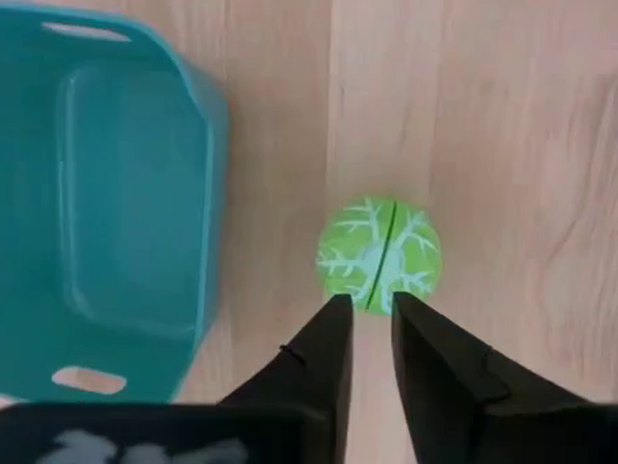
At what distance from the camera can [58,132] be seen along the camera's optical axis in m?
0.216

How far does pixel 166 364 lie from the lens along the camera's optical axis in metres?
0.216

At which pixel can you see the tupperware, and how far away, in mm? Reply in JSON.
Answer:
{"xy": [67, 192], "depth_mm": 225}

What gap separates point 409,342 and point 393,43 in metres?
0.142

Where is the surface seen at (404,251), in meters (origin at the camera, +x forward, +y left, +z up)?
(0.166, -0.036, -0.007)

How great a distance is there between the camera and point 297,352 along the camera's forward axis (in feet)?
0.238

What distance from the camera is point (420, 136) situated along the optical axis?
19.1 centimetres

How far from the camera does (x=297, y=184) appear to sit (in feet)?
0.676

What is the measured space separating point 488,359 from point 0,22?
0.624 ft

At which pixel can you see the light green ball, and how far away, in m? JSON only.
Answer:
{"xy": [380, 253], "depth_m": 0.166}

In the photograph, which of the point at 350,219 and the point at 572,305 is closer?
the point at 350,219

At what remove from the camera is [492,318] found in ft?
0.671

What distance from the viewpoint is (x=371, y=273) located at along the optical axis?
0.167m

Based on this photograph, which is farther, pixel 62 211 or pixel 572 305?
pixel 62 211

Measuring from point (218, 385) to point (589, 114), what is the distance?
0.220 metres

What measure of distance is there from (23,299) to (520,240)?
234 millimetres

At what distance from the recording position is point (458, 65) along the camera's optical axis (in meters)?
0.181

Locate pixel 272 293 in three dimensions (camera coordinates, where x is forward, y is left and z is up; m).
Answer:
(0.221, 0.018, -0.031)
